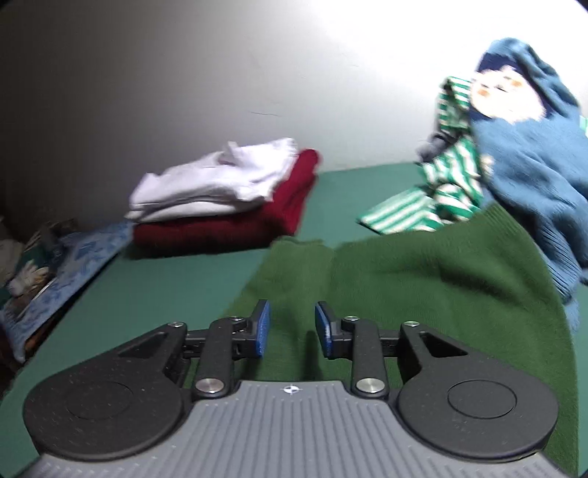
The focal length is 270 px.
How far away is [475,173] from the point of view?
0.25 metres

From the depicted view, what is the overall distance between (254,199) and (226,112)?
0.900ft

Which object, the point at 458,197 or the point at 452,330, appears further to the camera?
the point at 458,197

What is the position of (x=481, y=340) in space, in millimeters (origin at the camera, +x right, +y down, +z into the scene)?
(127, 68, 143)

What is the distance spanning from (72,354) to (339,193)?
44.0 centimetres

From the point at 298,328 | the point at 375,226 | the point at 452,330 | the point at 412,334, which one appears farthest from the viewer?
the point at 375,226

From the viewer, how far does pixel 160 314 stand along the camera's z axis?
272 mm

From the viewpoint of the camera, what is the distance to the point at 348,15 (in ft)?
1.06

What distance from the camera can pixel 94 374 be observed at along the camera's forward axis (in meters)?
0.05

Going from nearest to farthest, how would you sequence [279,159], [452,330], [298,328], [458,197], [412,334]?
[412,334] < [452,330] < [298,328] < [458,197] < [279,159]

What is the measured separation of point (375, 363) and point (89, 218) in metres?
1.00

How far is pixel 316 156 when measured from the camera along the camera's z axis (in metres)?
0.43

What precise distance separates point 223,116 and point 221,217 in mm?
261

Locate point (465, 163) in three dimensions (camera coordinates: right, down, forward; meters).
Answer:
(0.206, -0.091, 0.269)

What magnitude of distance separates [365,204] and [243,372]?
26.2 cm

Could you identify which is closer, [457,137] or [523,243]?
[523,243]

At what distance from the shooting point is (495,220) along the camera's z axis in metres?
0.20

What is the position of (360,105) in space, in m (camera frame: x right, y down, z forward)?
(0.114, -0.226, 0.414)

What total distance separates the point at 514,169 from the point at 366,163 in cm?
29.1

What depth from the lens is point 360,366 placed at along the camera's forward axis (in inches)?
2.55

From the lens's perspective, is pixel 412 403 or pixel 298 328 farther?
pixel 298 328

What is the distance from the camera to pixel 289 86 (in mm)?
422

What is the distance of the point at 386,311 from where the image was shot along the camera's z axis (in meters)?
0.19
